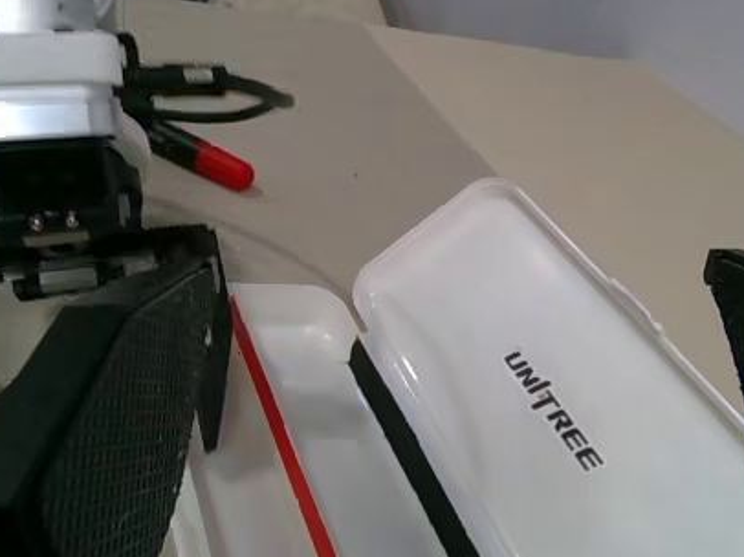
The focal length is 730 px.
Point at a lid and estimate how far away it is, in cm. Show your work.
Location: (601, 477)
Opposite edges: (457, 511), (702, 377)
Size in the image = sqrt((702 - 457)^2 + (511 - 377)^2) = 279 px
True size: about 9.3 cm
Depth = focal length * true size / size in the image = 730 * 9.3 / 279 = 24.3 cm
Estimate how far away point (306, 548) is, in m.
0.233
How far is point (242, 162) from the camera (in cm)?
42.0
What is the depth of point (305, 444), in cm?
27.1
